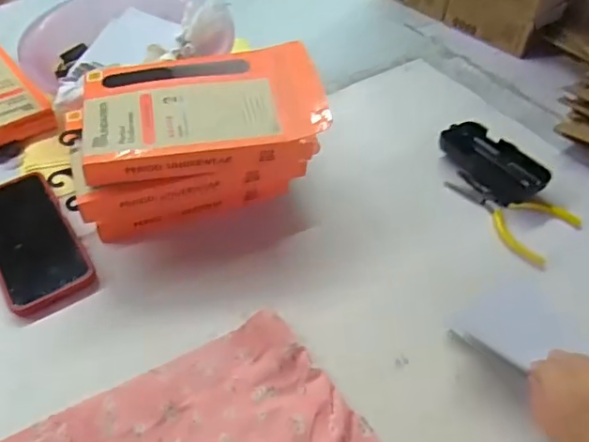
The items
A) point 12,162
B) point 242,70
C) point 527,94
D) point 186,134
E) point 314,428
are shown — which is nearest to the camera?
point 314,428

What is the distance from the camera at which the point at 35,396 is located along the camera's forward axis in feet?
1.379

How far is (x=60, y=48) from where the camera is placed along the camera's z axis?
654mm

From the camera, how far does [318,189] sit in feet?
1.889

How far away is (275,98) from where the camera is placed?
48.9 centimetres

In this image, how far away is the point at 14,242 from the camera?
0.491 metres

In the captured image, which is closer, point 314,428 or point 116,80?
point 314,428

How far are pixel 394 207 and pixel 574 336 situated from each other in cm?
18.8

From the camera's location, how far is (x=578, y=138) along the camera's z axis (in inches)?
23.91

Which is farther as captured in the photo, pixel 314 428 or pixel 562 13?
pixel 562 13

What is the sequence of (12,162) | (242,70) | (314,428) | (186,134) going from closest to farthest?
(314,428)
(186,134)
(242,70)
(12,162)

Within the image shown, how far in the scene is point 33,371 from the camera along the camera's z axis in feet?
1.411

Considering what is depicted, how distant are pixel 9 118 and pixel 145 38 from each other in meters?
0.178

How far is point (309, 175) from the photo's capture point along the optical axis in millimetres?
584

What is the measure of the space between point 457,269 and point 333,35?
439 millimetres

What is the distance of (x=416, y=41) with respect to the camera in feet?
2.528

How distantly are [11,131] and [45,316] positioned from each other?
24.8cm

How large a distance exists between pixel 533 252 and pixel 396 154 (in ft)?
0.557

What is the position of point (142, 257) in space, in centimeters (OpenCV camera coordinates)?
(-14.4, 3.4, 50.5)

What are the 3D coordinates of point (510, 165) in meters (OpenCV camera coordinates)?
(0.216, -0.056, 0.588)

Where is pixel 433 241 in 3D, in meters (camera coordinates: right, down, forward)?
(0.128, 0.019, 0.531)

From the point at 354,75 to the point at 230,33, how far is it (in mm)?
189

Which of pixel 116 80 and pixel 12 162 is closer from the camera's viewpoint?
pixel 116 80
